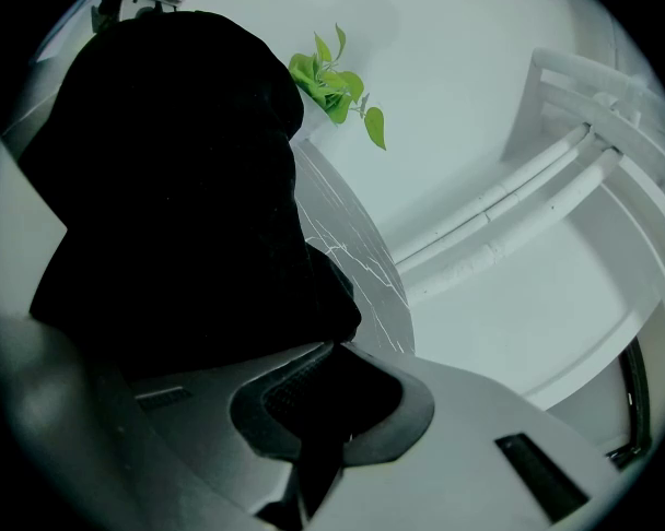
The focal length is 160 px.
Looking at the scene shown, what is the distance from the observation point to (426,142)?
0.56m

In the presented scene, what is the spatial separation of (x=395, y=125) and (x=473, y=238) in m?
0.53

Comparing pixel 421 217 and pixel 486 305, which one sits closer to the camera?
pixel 486 305

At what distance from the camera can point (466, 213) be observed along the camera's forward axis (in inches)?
20.12

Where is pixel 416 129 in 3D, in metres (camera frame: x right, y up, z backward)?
(0.337, 0.557, -0.512)

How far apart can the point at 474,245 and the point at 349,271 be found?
21.65 inches

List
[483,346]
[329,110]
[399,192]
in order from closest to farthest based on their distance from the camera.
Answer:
[329,110] → [483,346] → [399,192]

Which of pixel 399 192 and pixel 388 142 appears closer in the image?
pixel 388 142

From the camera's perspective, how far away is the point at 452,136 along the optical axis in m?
0.52

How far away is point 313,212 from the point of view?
222mm

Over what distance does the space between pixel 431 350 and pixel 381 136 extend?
75.2 cm

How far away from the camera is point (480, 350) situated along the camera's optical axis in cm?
46.3

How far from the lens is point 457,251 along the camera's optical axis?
0.51m

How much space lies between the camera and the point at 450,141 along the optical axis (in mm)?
546

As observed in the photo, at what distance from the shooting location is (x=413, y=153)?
0.60 m

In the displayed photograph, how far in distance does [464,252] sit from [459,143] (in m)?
0.56

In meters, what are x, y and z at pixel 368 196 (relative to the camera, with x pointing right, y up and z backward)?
(0.172, 0.339, -0.758)

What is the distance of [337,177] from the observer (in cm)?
49.2

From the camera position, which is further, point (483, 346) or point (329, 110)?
point (483, 346)

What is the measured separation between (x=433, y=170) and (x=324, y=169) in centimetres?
61.6

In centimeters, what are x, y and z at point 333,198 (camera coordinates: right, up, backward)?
(0.1, 14.2, -33.3)

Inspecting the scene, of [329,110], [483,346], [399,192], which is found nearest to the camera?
[329,110]

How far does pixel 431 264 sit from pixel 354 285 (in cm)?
50.6
